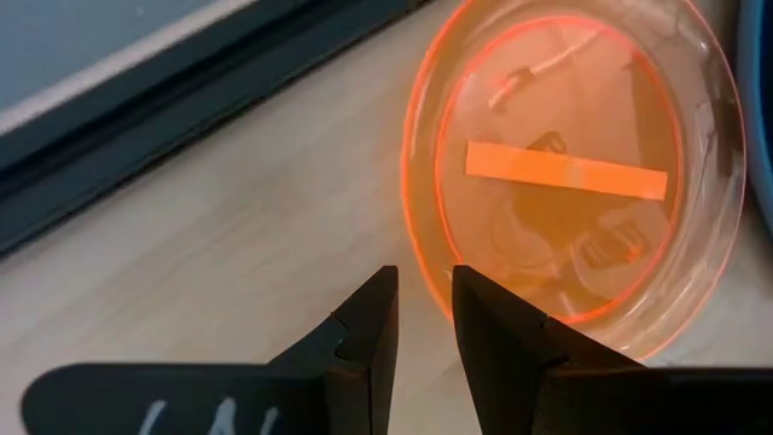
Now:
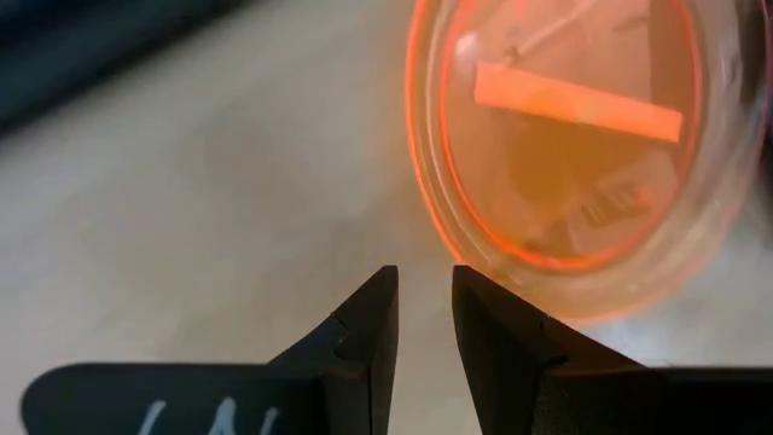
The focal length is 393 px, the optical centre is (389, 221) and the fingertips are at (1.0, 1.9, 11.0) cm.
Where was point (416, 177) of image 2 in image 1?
[410, 241]
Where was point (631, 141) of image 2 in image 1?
[620, 199]
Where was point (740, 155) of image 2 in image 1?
[723, 218]
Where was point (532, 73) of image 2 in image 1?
[521, 148]
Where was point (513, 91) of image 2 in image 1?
[504, 164]
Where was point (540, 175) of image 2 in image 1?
[532, 236]
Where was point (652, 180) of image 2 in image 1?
[642, 238]
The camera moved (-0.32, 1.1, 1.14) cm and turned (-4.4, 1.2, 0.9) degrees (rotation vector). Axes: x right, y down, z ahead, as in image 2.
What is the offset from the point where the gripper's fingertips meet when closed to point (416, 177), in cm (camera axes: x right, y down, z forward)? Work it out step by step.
Same point in image 1: (410, 241)
Lens distortion: small
With the camera's turn undone = (410, 241) rotated by (4.4, -1.2, -0.9) degrees = (402, 211)
Parallax in y = 211 − 177 = 34 px
Pixels from centre = 211 − 221 = -10 px
Depth = (focal length × move down − pixels from centre × move ahead) ÷ parallax = (393 × 1.1 − (-10) × 1.14) ÷ 34 = (432.3 − (-11.4)) ÷ 34 = 443.7 ÷ 34 = 13.0 cm
Right of the camera = (x − centre x) × depth ÷ focal length = (416 − 389) × 13.0 ÷ 393 = 0.9 cm
Down from the camera = (y − centre y) × depth ÷ focal length = (177 − 221) × 13.0 ÷ 393 = -1.5 cm
From the fingertips = (right, down, depth) − fingertips = (0.9, -1.5, 13.0) − (1.0, 1.9, 11.0) = (-0.1, -3.4, 2.0) cm
Between the fingers? no
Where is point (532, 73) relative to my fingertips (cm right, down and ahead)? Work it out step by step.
Same point in image 1: (521, 148)
Lens distortion: small
With the camera's turn undone = (521, 148) rotated by (4.4, -1.2, -0.9) degrees = (513, 115)
Parallax in y = 115 − 73 = 42 px
Pixels from centre = 115 − 221 = -106 px
Depth = (focal length × move down − pixels from centre × move ahead) ÷ parallax = (393 × 1.1 − (-106) × 1.14) ÷ 42 = (432.3 − (-120.84)) ÷ 42 = 553.14 ÷ 42 = 13.2 cm
Right of the camera = (x − centre x) × depth ÷ focal length = (532 − 389) × 13.2 ÷ 393 = 4.8 cm
Down from the camera = (y − centre y) × depth ÷ focal length = (73 − 221) × 13.2 ÷ 393 = -5.0 cm
From the fingertips = (right, down, depth) − fingertips = (4.8, -5.0, 13.2) − (1.0, 1.9, 11.0) = (3.8, -6.9, 2.2) cm
Between the fingers? no
